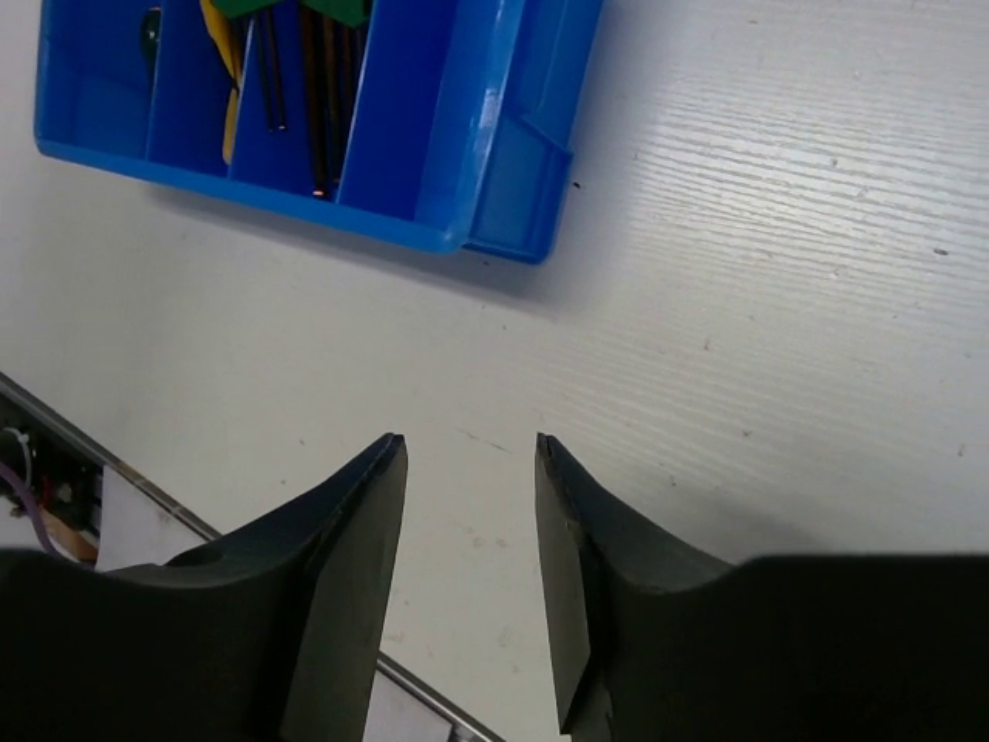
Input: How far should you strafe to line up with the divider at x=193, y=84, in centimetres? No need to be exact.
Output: Left: 18 cm
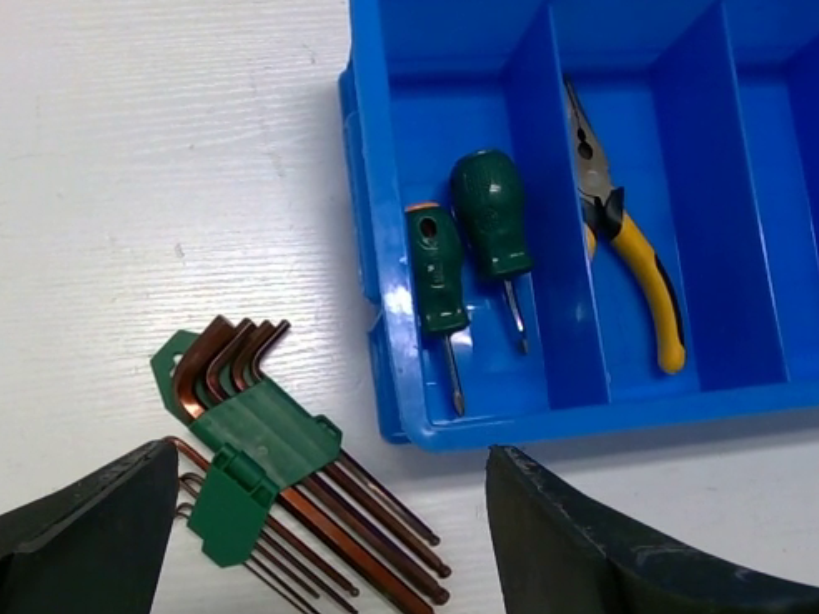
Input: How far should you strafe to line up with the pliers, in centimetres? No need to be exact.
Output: Right: 13 cm
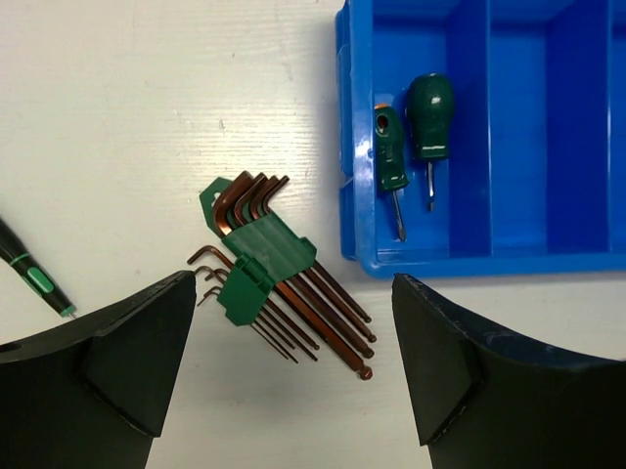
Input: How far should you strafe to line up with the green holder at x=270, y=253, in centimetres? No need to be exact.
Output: Left: 2 cm
